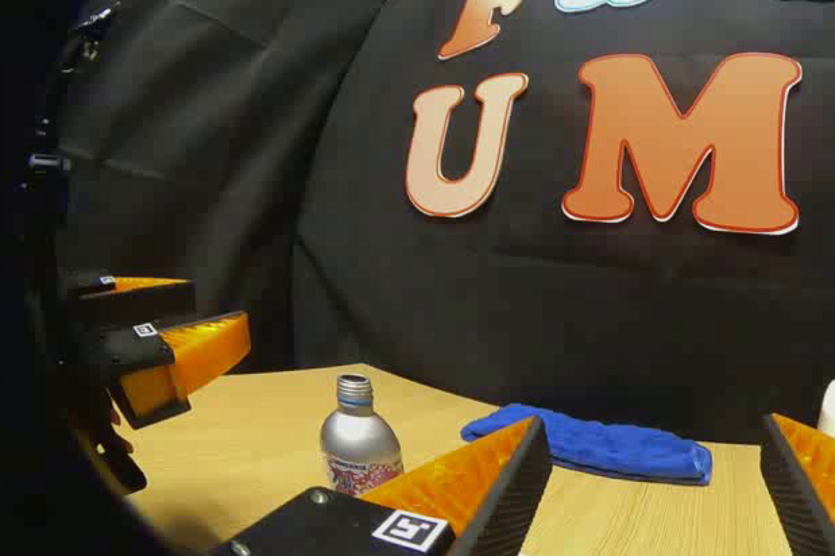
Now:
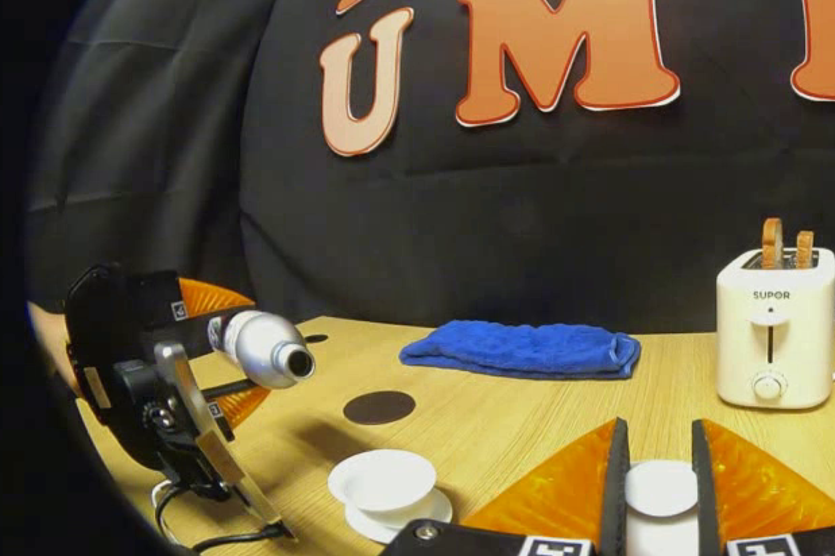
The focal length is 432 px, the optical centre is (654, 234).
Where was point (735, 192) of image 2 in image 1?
[830, 324]
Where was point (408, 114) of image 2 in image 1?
[506, 187]
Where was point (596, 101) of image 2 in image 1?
[714, 221]
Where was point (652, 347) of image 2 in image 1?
[723, 456]
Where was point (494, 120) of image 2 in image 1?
[603, 219]
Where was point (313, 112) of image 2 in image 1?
[397, 158]
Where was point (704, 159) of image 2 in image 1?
[808, 287]
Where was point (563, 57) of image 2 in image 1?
[686, 167]
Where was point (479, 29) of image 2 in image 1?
[600, 117]
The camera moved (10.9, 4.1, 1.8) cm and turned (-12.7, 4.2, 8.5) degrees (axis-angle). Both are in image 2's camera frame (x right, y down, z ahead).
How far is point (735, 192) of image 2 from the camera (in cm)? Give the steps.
In image 1: (830, 324)
Lens distortion: too large to triangulate
Depth by eye ~ 59.4 cm
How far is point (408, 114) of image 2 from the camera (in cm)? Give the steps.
In image 1: (506, 187)
Lens distortion: too large to triangulate
Depth by eye ~ 67.9 cm
